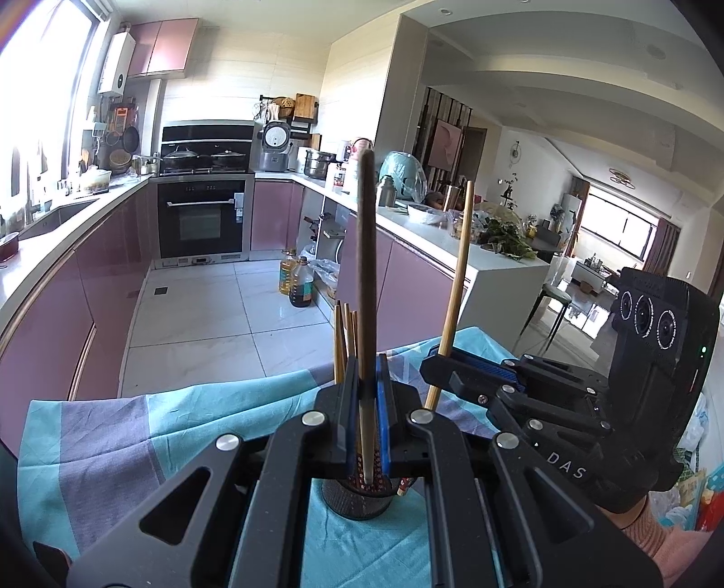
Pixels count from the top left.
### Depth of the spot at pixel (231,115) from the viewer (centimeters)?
201.4

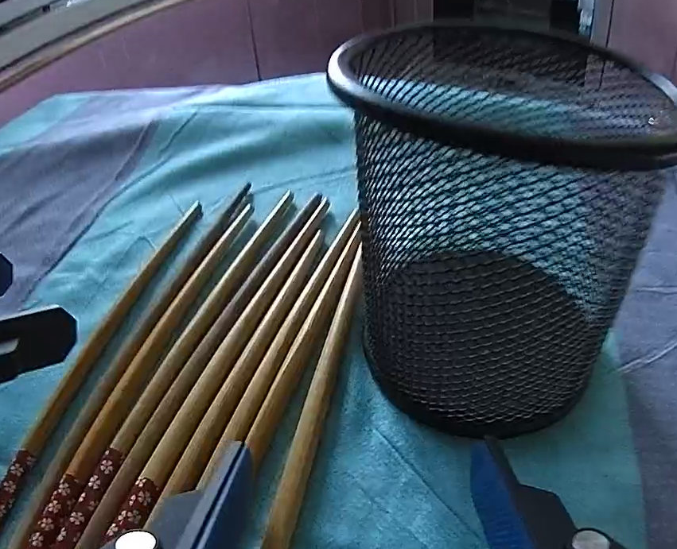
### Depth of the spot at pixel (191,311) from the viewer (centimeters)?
18.2

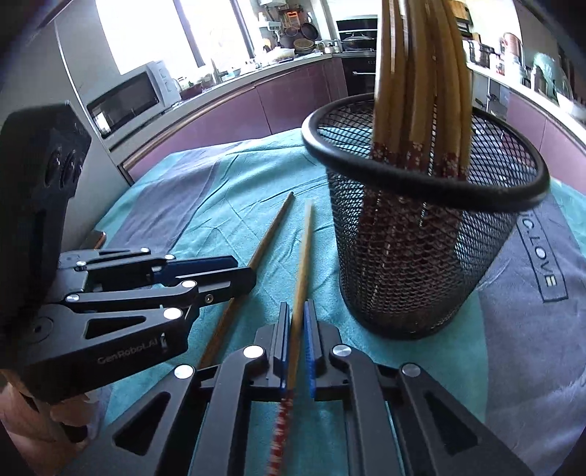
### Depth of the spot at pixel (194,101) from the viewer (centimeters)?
57.7

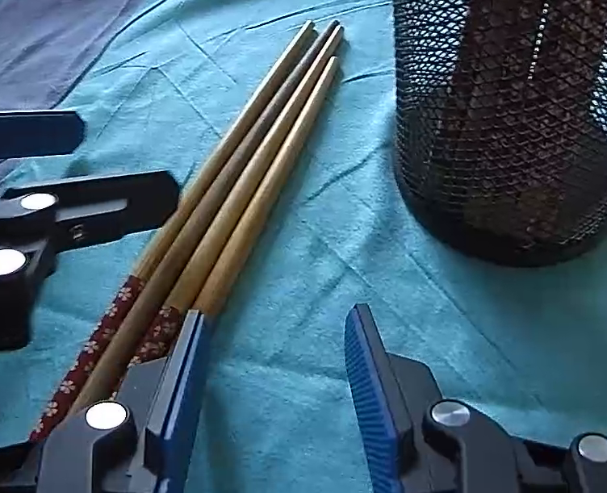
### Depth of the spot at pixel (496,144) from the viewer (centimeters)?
10.8

